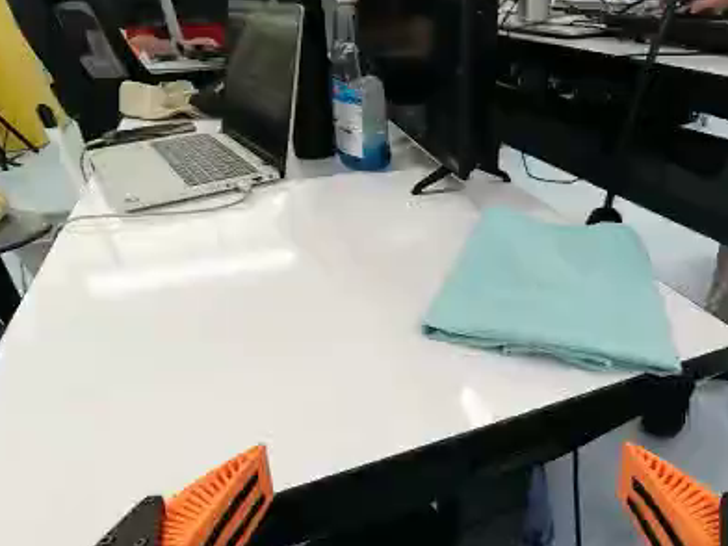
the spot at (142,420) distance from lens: 0.313 m
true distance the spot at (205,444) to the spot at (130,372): 0.109 m
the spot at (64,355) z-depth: 0.387 m
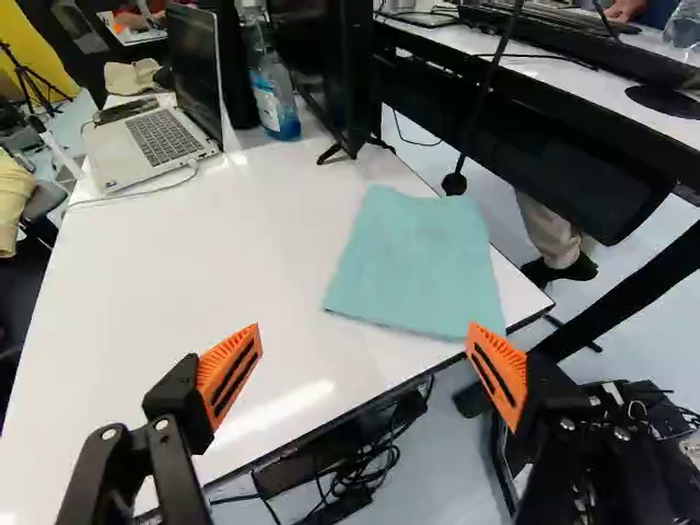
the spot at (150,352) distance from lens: 0.278 m
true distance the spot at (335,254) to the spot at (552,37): 0.461 m
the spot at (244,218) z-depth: 0.412 m
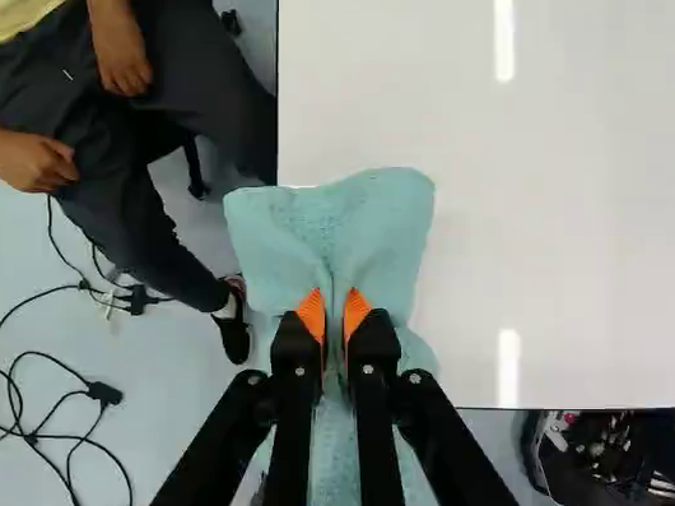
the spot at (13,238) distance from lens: 1.153 m
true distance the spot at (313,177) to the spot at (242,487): 1.252 m
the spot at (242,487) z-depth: 1.086 m
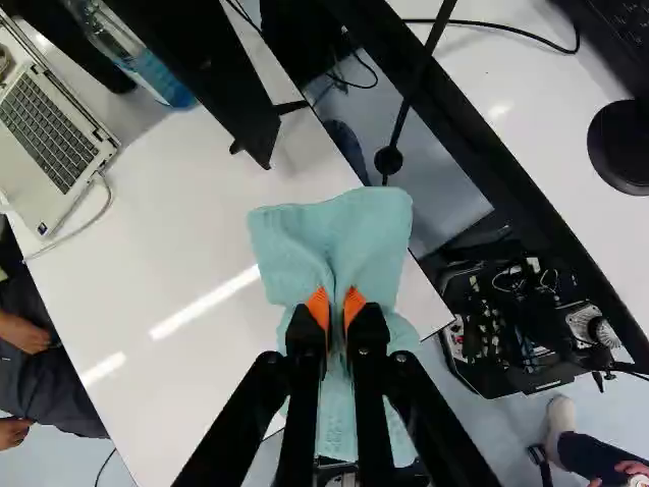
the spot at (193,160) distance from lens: 0.430 m
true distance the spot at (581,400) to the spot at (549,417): 0.160 m
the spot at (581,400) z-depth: 0.958 m
